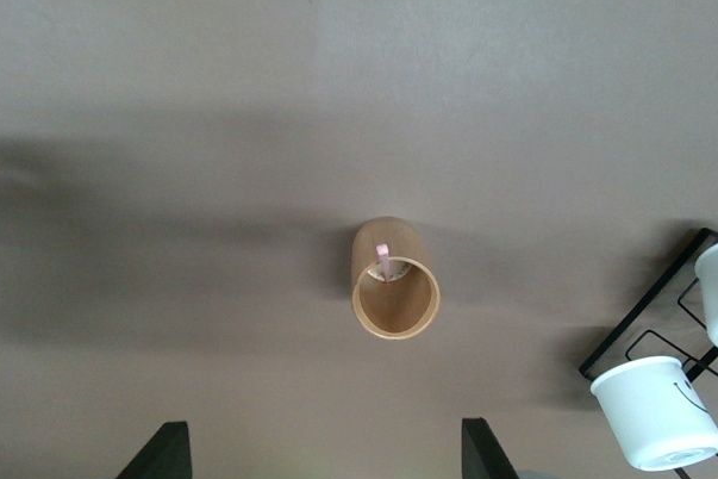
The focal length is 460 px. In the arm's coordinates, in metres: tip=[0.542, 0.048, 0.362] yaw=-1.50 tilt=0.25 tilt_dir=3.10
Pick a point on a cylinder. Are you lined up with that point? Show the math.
Cylinder: at (397, 309)
Going straight down, the gripper lands at: (354, 193)
Gap right in the image: about 0.044 m
Gap up in the image: about -0.100 m
Image right, in the arm's axes = (cos(yaw), sin(yaw)) = (cos(-1.50), sin(-1.50)) = (0.071, -0.997)
Image up, in the arm's axes = (-sin(yaw), cos(yaw)) = (0.997, 0.071)
Move = gap right * image right + gap up * image up = 0.044 * (0.071, -0.997) + (-0.100) * (0.997, 0.071) = (-0.097, -0.051) m
New position = tip + move = (0.542, 0.048) + (-0.097, -0.051) = (0.445, -0.003) m
Length of the move = sqrt((-0.097)^2 + (-0.051)^2) = 0.110 m
Lined up (within 0.02 m)? 0.110 >= 0.02, so no
